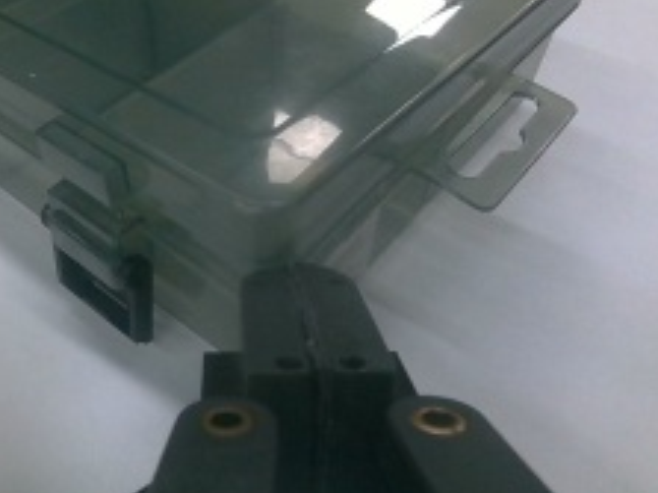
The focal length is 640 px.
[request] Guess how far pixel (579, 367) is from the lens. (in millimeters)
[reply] 144
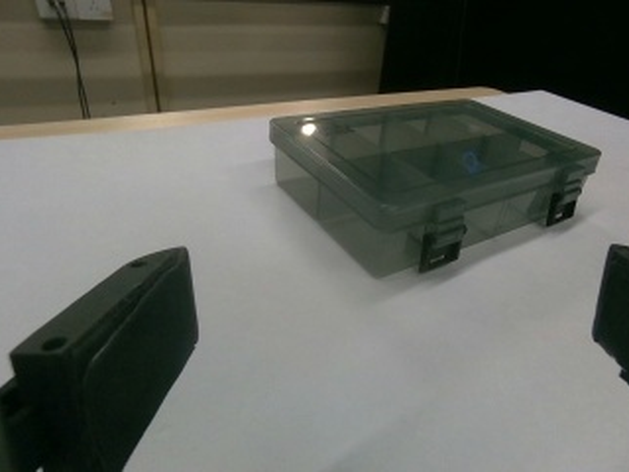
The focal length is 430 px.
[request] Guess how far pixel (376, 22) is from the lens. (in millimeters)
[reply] 1694
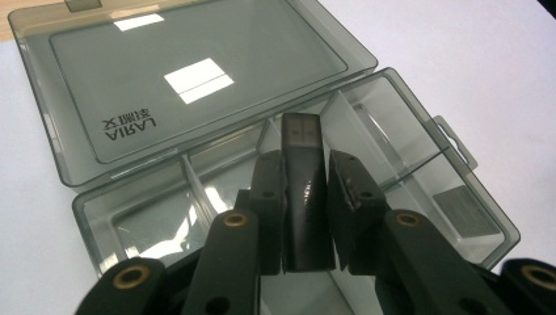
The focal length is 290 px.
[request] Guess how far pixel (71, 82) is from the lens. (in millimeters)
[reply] 175
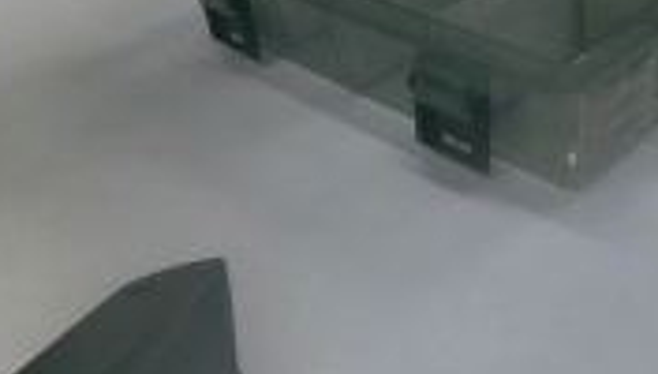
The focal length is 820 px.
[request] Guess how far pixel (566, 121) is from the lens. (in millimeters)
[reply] 201
